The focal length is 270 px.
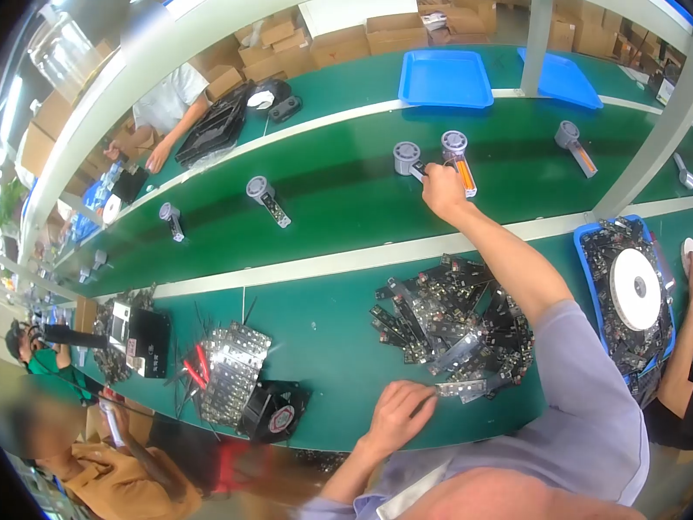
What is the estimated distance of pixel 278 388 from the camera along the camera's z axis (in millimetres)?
405

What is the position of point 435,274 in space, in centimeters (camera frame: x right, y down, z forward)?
(15.8, 2.7, 45.9)

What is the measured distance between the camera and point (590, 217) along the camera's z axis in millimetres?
402

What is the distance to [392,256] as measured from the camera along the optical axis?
49.6 cm

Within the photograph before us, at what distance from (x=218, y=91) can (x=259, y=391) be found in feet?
9.449

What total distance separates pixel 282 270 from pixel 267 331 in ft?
0.449

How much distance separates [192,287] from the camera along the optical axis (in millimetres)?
619

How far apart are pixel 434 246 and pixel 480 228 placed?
0.117 m

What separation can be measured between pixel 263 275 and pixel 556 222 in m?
0.648

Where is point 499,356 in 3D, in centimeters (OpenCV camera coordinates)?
(25.5, 16.4, 37.4)

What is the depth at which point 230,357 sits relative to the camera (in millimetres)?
480

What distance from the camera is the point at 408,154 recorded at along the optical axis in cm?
52.2

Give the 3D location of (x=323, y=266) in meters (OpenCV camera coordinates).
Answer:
(-0.047, 0.013, 0.542)

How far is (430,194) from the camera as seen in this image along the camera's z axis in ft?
1.481

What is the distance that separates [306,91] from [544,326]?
1094mm

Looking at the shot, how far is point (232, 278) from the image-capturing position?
23.60 inches

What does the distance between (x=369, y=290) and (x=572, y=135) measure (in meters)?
0.629

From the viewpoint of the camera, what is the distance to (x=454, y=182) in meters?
0.421
